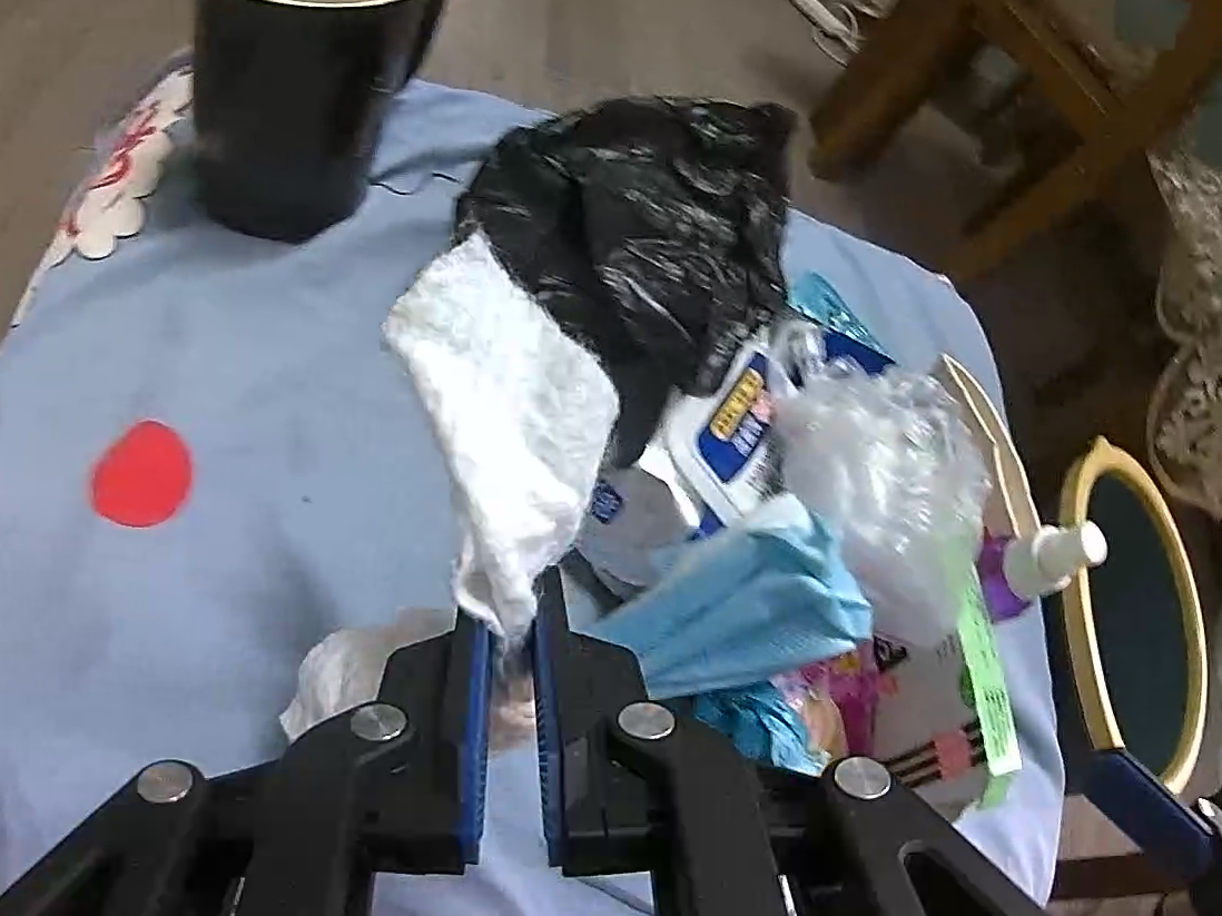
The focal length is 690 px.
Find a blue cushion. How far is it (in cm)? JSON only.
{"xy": [187, 588], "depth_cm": 18.9}
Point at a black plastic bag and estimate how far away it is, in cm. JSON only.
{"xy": [641, 255], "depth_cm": 24.6}
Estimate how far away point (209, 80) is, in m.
0.196
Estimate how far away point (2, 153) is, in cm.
50.9
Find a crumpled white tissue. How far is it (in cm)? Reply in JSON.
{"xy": [515, 412], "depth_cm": 10.3}
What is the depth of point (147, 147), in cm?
25.5
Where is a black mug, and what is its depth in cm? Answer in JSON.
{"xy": [298, 63], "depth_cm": 18.7}
